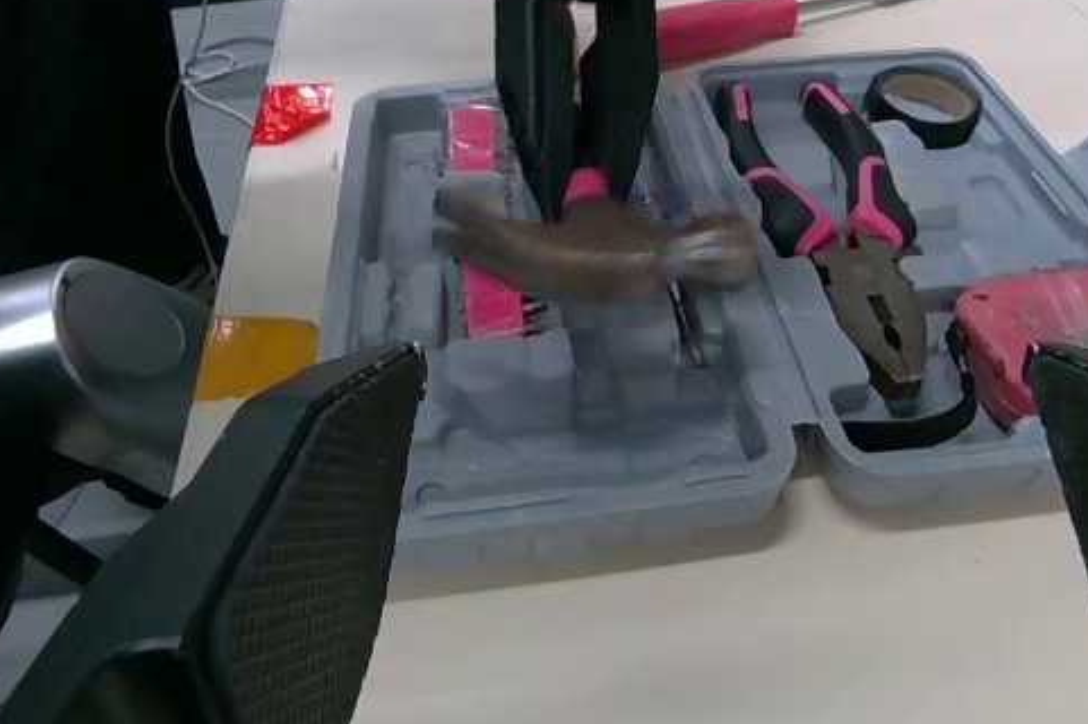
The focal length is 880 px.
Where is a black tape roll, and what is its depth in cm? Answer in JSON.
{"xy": [899, 87], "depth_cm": 35.4}
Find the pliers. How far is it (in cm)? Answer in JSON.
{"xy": [867, 290], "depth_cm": 26.4}
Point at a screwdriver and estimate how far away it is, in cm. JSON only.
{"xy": [706, 30], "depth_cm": 39.1}
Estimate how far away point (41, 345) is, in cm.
35.2
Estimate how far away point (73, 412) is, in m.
0.359
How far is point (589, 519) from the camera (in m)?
0.206
